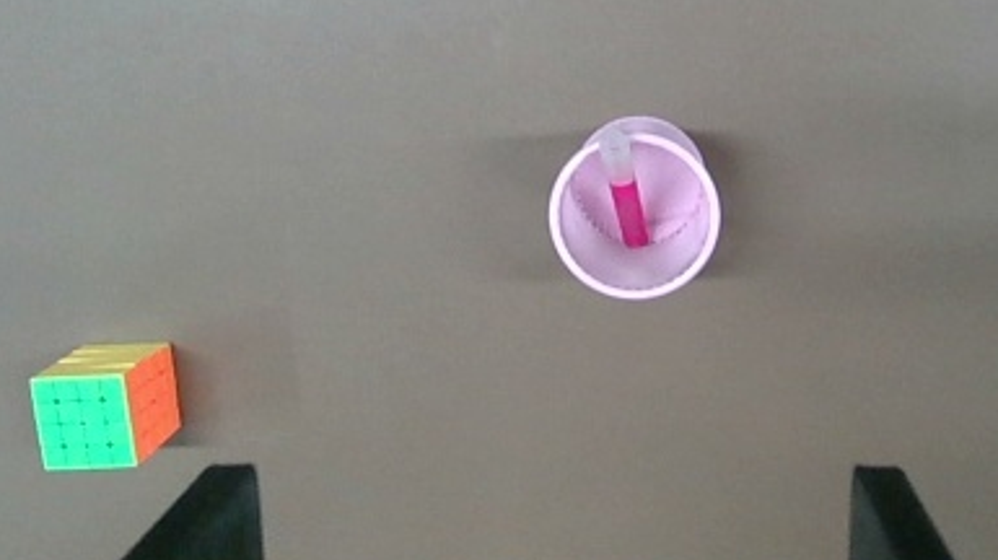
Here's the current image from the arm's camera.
from the fingertips, is the pink cup under 40 inches away
1. Yes 2. No
1
Does the extended centerline of the gripper come within 1.9 inches of the pink marker?
1. No 2. Yes
2
How far ahead of the fingertips is the pink marker, measured along the gripper's pointing direction?
1. 8.0 inches 2. 13.9 inches
2
